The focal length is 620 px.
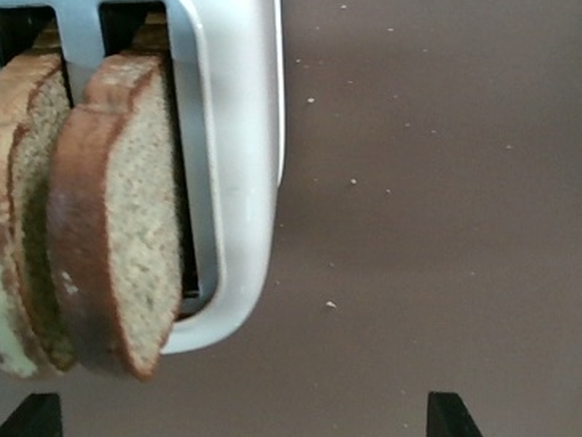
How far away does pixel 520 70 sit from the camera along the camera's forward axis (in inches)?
15.27

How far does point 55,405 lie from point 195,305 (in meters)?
0.121

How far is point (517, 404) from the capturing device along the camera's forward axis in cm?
51.1

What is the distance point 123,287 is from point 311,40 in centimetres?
23.8

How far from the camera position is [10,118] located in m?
0.193

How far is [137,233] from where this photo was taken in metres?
0.204

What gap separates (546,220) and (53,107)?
1.128 feet

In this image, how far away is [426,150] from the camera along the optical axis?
0.413m

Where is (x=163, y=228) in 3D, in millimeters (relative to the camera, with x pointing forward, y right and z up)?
(230, -47, -4)

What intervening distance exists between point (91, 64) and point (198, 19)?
46 mm

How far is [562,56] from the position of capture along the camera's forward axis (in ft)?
1.257

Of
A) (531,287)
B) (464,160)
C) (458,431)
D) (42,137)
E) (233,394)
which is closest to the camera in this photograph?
(458,431)

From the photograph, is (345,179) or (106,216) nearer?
(106,216)

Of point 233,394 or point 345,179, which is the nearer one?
point 345,179

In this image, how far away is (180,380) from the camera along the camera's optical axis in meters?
0.503

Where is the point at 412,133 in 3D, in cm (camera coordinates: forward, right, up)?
(40.7, 8.0, 5.7)

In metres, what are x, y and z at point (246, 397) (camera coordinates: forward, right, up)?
(0.510, -0.036, -0.144)

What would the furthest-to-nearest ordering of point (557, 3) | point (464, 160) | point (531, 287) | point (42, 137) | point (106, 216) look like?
point (531, 287)
point (464, 160)
point (557, 3)
point (42, 137)
point (106, 216)

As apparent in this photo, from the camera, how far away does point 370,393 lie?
50.7 cm

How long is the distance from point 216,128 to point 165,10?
5.0 cm

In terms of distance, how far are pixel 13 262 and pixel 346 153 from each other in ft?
0.866

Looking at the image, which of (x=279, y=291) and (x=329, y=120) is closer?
(x=329, y=120)

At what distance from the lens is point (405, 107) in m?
0.399
